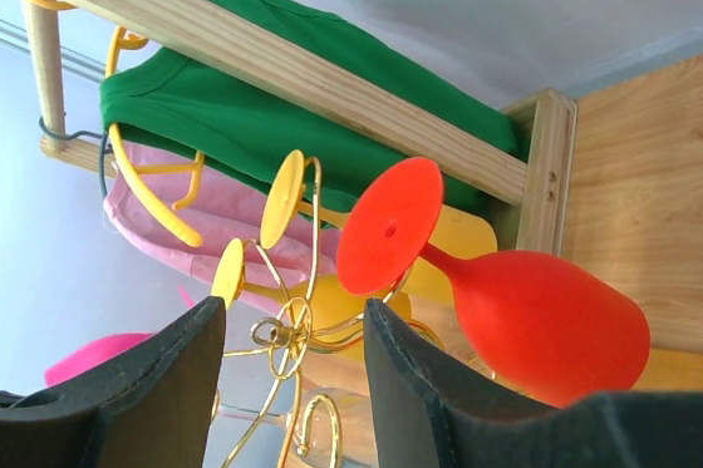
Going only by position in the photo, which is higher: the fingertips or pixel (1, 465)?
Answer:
the fingertips
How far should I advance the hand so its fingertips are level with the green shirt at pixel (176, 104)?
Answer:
24.9 centimetres
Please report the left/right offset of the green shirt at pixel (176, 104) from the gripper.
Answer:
left: 10.1 centimetres
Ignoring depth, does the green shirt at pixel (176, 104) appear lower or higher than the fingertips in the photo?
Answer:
higher
